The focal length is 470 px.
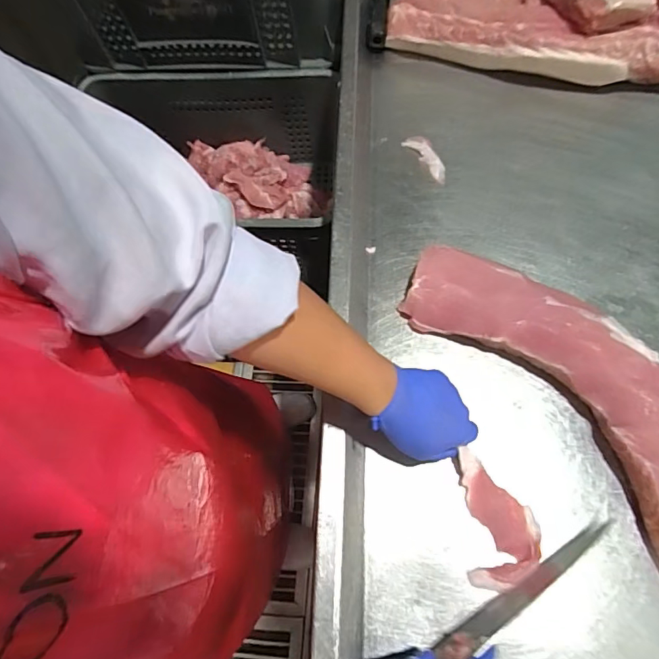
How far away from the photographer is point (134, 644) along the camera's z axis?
10.95 inches

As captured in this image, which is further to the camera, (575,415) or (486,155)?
(486,155)

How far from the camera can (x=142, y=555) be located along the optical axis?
0.28 m

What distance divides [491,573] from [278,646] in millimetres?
942

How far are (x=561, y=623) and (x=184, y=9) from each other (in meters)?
1.04

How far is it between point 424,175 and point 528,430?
0.39 metres

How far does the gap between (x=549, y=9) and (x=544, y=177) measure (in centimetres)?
28.7

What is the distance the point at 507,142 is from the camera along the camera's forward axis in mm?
714

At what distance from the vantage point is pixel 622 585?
1.598 feet

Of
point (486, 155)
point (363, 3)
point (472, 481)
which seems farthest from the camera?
point (363, 3)

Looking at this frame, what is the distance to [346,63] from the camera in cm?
75.2

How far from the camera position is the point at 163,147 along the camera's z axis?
0.34 meters

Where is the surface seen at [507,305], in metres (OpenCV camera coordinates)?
(0.212, -0.029, 0.550)

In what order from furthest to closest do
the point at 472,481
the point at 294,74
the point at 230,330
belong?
the point at 294,74 → the point at 472,481 → the point at 230,330

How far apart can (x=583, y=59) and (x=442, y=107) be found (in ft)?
0.73

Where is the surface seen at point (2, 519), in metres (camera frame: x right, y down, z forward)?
(-0.133, 0.077, 0.204)

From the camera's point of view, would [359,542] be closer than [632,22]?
Yes

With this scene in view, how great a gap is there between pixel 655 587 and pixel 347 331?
41.5cm

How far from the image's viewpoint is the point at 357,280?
62.1 centimetres

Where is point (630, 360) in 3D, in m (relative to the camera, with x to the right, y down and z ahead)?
(0.333, 0.034, 0.508)

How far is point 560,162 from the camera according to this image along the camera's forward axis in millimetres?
690

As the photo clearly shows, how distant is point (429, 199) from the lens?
670mm

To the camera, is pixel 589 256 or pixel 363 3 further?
pixel 363 3
